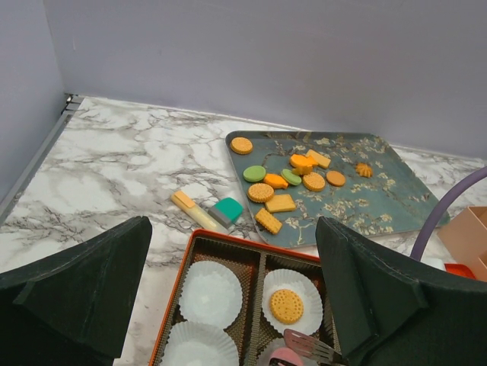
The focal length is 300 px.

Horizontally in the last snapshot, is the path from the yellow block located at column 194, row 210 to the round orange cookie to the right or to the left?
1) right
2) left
1) right
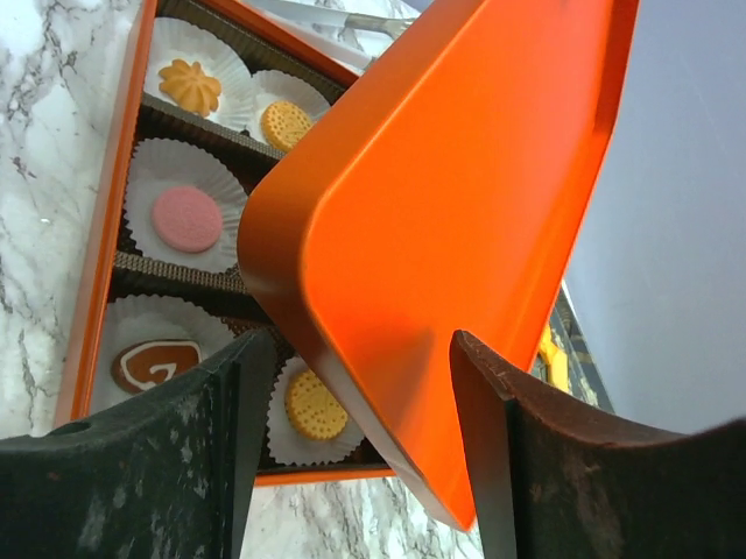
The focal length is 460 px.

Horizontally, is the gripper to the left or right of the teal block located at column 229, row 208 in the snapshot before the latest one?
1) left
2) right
2) right
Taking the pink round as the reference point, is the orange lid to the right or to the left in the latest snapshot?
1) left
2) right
2) right
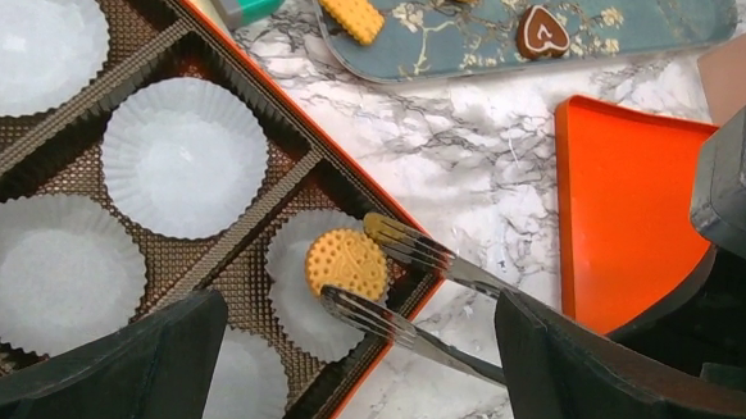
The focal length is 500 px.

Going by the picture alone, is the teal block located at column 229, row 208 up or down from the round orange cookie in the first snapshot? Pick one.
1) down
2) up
2) up
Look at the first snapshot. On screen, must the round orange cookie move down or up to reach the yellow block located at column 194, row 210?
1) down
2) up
2) up
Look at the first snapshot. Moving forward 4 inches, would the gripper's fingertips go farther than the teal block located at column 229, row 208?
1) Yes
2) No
2) No
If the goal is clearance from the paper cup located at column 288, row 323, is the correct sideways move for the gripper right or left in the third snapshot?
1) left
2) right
2) right
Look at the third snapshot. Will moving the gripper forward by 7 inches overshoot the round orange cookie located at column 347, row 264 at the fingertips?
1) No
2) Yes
2) Yes
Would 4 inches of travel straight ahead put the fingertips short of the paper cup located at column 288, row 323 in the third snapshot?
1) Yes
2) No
2) No
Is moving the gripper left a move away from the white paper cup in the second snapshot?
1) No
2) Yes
1) No
